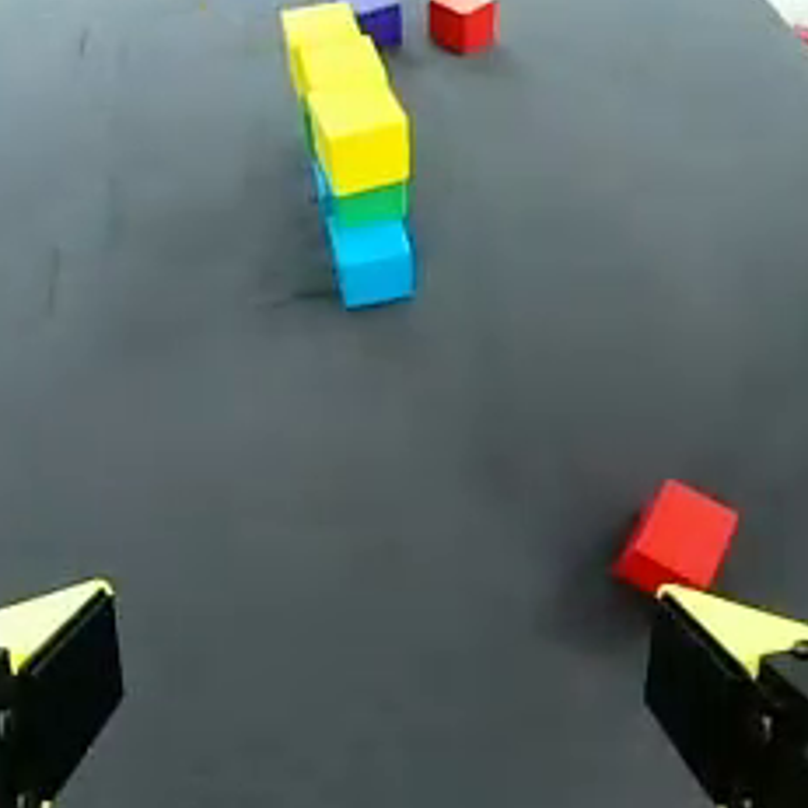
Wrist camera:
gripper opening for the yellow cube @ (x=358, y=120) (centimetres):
3.4
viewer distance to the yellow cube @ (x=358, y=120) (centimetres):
26.0
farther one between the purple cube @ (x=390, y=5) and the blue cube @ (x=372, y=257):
purple cube
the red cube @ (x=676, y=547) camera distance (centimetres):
22.7
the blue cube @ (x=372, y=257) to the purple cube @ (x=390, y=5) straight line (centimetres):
19.6
